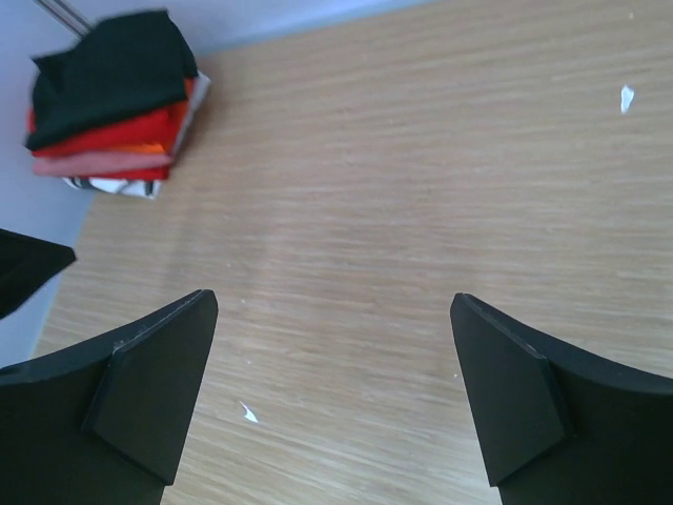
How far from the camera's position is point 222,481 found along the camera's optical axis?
445 millimetres

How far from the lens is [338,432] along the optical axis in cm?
40.8

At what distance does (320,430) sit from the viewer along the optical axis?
0.416 m

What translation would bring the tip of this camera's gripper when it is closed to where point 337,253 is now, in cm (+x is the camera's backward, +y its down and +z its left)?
(-32.7, -1.7, -0.2)

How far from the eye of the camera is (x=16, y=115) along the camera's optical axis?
0.697 meters

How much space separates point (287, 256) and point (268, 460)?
0.745ft

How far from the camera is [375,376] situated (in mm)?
410

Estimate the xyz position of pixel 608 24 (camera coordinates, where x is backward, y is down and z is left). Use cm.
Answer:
(-42.6, -23.8, -28.3)

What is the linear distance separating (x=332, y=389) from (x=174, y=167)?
1.477ft

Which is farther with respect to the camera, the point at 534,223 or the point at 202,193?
the point at 202,193

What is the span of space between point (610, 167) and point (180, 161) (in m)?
0.585

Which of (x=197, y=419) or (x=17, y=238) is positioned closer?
(x=17, y=238)

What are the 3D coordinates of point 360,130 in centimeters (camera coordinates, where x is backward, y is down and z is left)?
(-52.2, -15.3, -2.8)

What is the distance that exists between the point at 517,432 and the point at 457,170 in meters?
0.384

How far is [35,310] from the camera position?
0.721 m

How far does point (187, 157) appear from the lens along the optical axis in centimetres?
65.7

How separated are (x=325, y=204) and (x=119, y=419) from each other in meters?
0.433

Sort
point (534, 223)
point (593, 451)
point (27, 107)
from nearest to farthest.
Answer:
point (593, 451) → point (534, 223) → point (27, 107)

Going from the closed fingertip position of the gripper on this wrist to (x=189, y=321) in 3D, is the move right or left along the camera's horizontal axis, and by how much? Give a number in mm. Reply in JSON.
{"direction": "left", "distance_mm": 42}

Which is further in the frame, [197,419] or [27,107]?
[27,107]

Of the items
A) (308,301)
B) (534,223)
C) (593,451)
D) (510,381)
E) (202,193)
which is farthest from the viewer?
(202,193)

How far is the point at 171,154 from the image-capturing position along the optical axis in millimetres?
636

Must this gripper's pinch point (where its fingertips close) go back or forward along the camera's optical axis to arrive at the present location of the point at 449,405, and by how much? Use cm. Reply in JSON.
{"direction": "forward", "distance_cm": 22.3}

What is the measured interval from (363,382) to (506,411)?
326 millimetres

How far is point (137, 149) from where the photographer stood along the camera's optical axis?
0.617m

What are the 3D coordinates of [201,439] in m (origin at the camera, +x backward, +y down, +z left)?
(-0.474, 0.217, 0.158)

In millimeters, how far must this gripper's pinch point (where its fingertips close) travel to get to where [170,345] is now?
58
